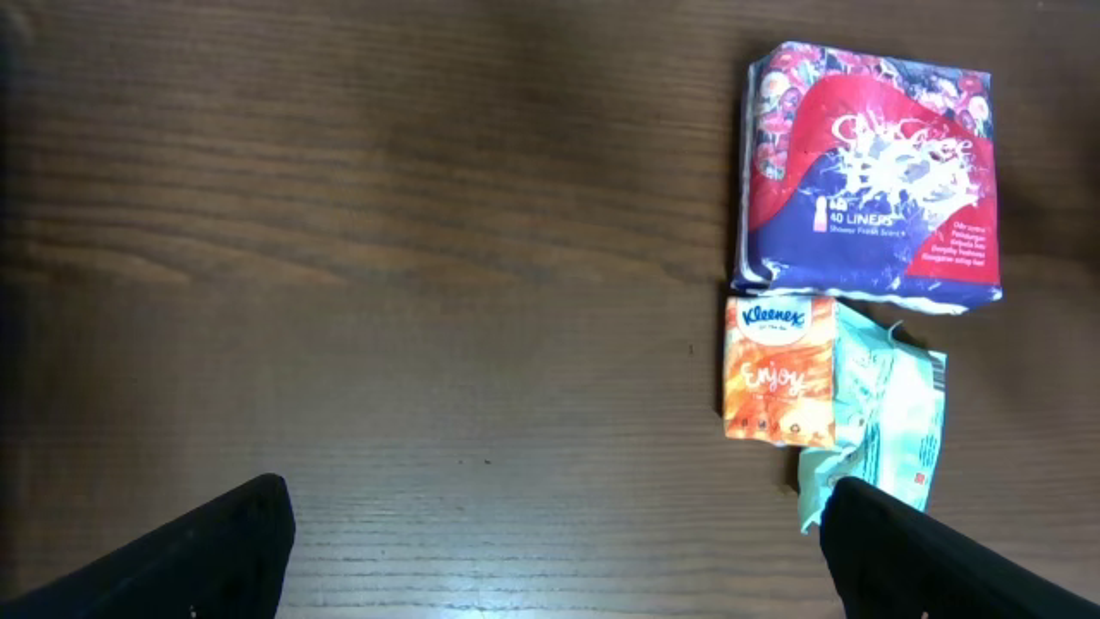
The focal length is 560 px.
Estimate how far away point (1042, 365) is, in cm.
34.1
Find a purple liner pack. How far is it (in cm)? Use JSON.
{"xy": [868, 179], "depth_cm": 26.4}
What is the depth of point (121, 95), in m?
0.27
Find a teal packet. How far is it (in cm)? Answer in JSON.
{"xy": [891, 377], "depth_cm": 28.6}
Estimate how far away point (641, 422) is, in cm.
30.0
